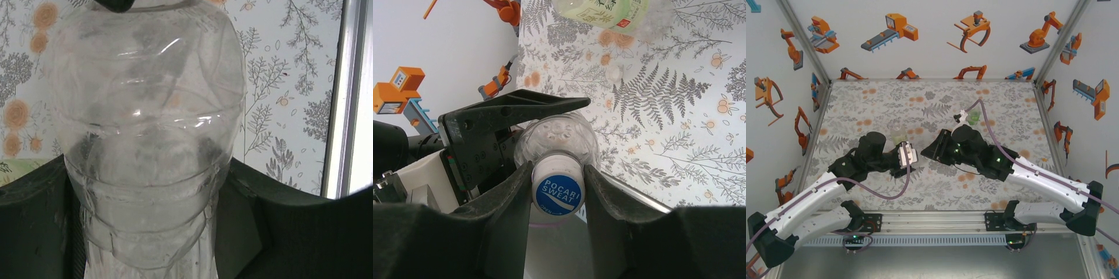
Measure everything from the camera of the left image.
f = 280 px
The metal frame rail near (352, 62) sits 10.3 in from the gripper's fingertips.
